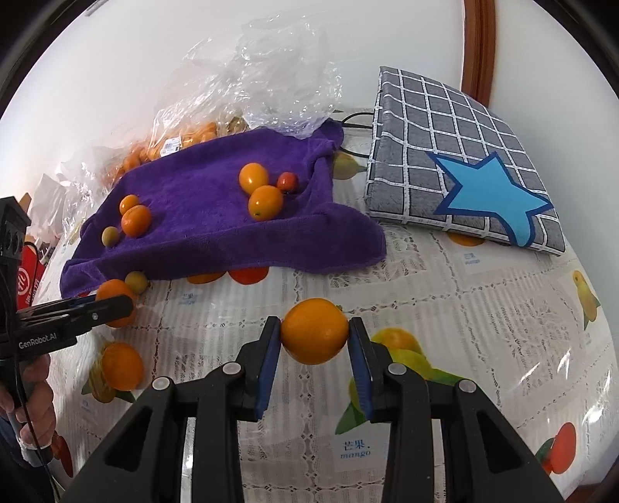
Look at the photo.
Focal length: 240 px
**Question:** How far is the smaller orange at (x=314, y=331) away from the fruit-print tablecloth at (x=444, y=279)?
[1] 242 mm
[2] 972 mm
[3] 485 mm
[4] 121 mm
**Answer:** 4

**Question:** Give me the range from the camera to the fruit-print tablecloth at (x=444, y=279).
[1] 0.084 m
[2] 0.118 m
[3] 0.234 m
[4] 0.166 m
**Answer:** 4

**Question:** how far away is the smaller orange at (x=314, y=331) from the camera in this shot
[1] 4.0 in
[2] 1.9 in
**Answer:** 1

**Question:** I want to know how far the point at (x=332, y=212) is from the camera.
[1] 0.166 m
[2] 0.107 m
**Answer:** 1

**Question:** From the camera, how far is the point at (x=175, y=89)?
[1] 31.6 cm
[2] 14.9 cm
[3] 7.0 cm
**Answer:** 1

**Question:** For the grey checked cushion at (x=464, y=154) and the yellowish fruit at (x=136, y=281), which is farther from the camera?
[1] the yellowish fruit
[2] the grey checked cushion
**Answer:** 2

